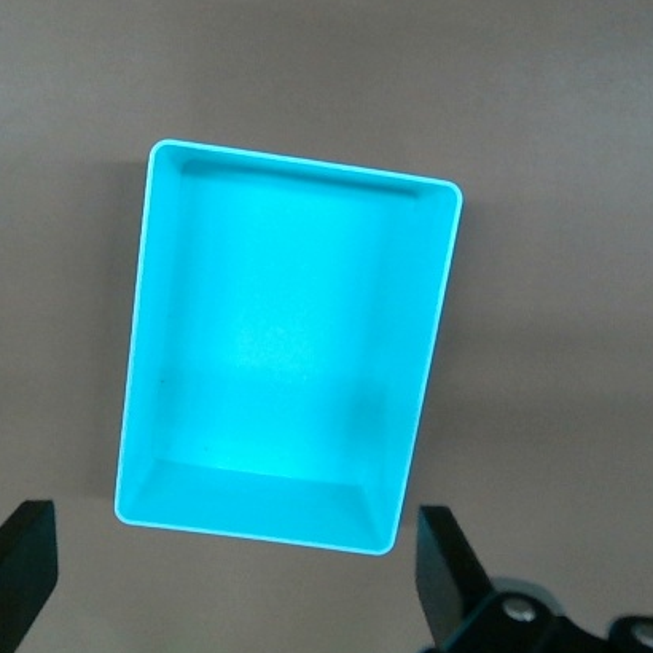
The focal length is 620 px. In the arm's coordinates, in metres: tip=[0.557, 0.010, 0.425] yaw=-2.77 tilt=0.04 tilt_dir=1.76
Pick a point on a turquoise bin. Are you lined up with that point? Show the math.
Turquoise bin: at (295, 274)
Spot straight below the gripper: (270, 287)
Offset right in the image ≈ 0.024 m
Offset up in the image ≈ 0.011 m
Image right, in the arm's axes = (cos(yaw), sin(yaw)) = (cos(-2.77), sin(-2.77)) = (-0.932, -0.363)
Image up, in the arm's axes = (-sin(yaw), cos(yaw)) = (0.363, -0.932)
Move = offset right × image right + offset up × image up = 0.024 × (-0.932, -0.363) + 0.011 × (0.363, -0.932) = (-0.018, -0.019) m
Target = tip + move = (0.557, 0.010) + (-0.018, -0.019) = (0.539, -0.009) m
Distance to move = √((-0.018)² + (-0.019)²) = 0.026 m
Lined up (within 0.02 m)? 0.026 ≥ 0.02, so no
